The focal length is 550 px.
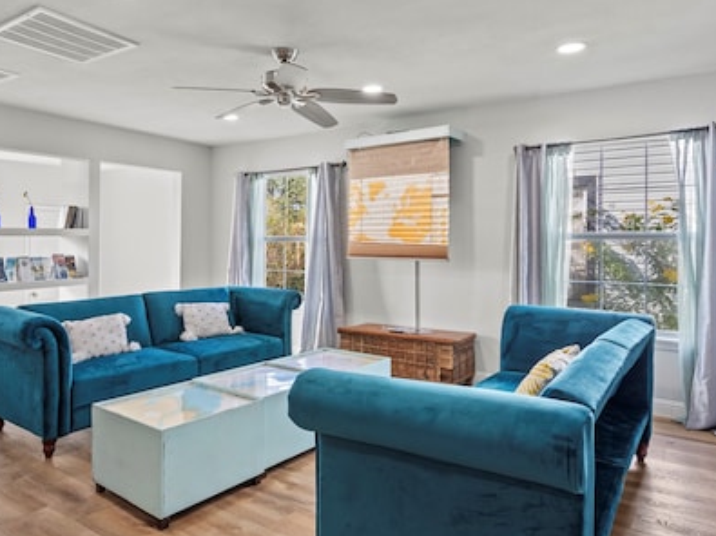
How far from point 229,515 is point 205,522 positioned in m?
0.12

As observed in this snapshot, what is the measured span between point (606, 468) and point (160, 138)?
558 cm

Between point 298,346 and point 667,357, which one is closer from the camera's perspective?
point 667,357

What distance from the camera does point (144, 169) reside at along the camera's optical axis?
6.23 meters

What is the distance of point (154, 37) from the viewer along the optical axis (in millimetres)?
3101

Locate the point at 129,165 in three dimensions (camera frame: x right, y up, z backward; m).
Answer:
(-2.50, 1.13, -5.82)

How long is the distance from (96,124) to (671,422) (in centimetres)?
572

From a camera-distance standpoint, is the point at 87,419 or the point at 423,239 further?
the point at 423,239

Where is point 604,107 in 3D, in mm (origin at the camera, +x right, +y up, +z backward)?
(1934, 1272, -4313)

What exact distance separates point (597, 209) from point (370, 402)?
3471 millimetres

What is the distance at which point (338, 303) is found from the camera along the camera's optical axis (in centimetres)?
566

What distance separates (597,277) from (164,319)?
3569 mm

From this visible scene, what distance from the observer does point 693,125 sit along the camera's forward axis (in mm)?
3970

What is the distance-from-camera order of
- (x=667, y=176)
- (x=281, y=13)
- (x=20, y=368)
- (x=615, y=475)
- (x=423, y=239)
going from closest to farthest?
(x=615, y=475) < (x=281, y=13) < (x=20, y=368) < (x=667, y=176) < (x=423, y=239)

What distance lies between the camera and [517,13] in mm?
2863

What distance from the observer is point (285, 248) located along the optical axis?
6384 mm

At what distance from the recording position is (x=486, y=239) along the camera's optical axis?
16.0ft

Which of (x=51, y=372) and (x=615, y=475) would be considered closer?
(x=615, y=475)

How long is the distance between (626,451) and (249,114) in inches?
159

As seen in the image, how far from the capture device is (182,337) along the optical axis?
4.56m

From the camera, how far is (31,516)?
257cm

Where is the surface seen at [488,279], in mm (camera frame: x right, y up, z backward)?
(1142, -91, -4890)

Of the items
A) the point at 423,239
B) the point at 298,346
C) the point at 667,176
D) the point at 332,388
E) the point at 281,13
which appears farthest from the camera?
the point at 298,346
